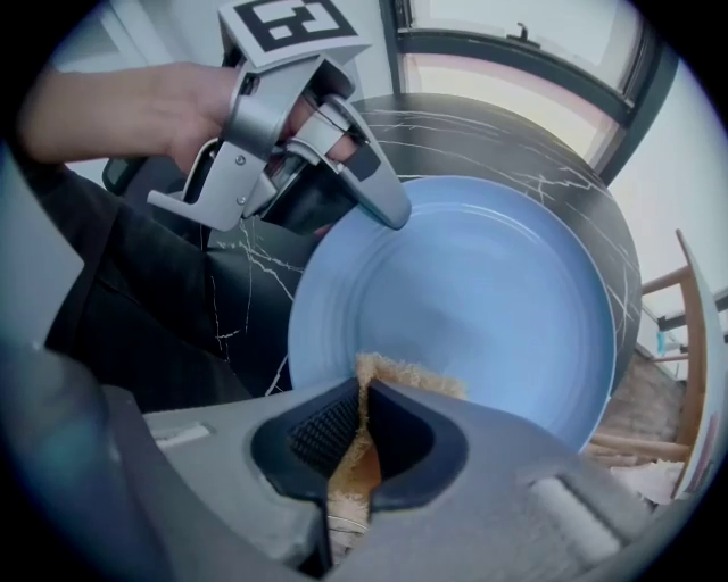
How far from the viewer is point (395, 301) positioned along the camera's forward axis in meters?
0.134

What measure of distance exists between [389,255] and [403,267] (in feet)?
0.052

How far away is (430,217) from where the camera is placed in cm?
14.2

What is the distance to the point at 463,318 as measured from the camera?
0.120 m

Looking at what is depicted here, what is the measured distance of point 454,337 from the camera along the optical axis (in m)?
0.118

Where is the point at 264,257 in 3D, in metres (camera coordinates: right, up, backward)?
(-0.121, 0.041, -0.184)

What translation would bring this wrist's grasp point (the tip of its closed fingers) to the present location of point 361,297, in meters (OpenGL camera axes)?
(0.003, 0.048, -0.030)

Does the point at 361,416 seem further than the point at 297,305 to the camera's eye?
No

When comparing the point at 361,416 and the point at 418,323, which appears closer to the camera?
the point at 361,416

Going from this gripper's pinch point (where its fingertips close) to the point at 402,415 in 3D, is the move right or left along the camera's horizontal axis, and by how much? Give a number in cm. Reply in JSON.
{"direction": "right", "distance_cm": 2.4}

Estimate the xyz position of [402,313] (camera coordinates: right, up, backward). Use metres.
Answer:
(0.028, -0.017, -0.131)

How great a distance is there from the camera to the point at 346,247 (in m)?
0.134

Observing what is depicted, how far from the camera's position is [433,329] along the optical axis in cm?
12.3

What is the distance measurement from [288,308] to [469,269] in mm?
169

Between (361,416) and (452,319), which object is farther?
(452,319)

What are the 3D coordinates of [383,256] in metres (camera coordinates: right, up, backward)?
(0.015, 0.030, -0.141)

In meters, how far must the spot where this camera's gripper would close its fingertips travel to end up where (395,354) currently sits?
0.034

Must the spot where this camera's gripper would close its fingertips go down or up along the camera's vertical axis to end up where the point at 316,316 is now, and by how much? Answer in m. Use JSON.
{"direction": "up", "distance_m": 0.034}

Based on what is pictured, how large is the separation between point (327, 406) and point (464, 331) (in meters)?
0.107

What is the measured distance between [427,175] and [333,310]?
19.6cm

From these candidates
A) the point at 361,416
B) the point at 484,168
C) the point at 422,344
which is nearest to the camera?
the point at 361,416

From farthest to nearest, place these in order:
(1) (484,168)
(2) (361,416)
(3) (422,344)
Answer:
(1) (484,168) > (3) (422,344) > (2) (361,416)

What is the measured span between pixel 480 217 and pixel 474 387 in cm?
14.3

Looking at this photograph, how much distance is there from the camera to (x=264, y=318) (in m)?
0.163

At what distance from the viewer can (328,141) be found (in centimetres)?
7.6

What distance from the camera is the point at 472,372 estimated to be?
108mm

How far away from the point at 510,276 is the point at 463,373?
89 mm
